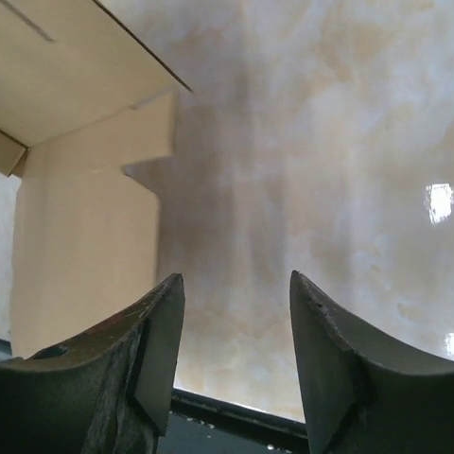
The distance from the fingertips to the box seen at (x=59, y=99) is 14 cm.
